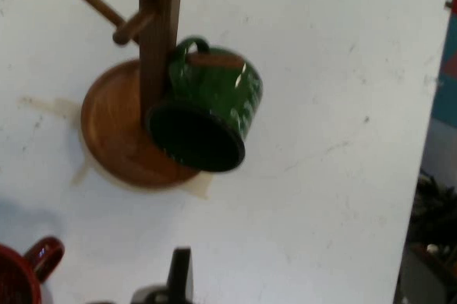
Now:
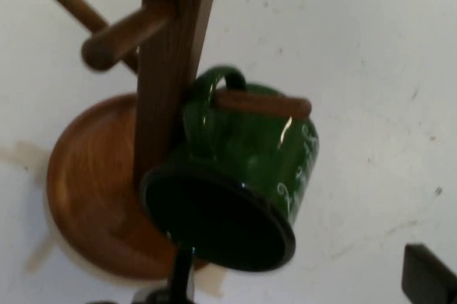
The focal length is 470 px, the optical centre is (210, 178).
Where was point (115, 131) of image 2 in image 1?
[125, 87]
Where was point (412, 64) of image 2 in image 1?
[350, 24]
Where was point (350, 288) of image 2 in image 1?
[298, 189]
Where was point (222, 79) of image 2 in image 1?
[193, 45]
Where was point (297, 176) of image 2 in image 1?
[245, 106]
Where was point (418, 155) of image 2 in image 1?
[352, 94]
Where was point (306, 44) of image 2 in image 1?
[267, 12]
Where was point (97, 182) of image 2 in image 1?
[116, 123]
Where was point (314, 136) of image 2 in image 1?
[258, 79]
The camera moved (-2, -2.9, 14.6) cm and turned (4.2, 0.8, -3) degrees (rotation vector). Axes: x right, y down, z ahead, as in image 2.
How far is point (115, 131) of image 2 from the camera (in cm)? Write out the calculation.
Match in image 1: (125, 87)
Lens distortion: small
Corrected for the turn = (125, 87) rotated by (-4.2, -0.8, 3) degrees = (123, 118)
Shift in y = 118 - 131 = -13 px
Pixels from centre = 118 - 178 = -60 px
Depth = (focal length * move down - pixels from centre * move ahead) / shift = (470 * (-2.9) - (-60) * 14.6) / (-13) = (-1363 - (-876)) / (-13) = -487 / (-13) = 37.5 cm
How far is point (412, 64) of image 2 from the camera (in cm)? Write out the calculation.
Match in image 1: (350, 24)
Lens distortion: small
Corrected for the turn = (350, 24) rotated by (-4.2, -0.8, 3) degrees = (347, 69)
Shift in x = 347 - 412 = -65 px
Pixels from centre = 347 - 210 = 137 px
Depth = (focal length * move right - pixels from centre * move ahead) / shift = (470 * (-2) - 137 * 14.6) / (-65) = (-940 - 2000.2) / (-65) = -2940.2 / (-65) = 45.2 cm
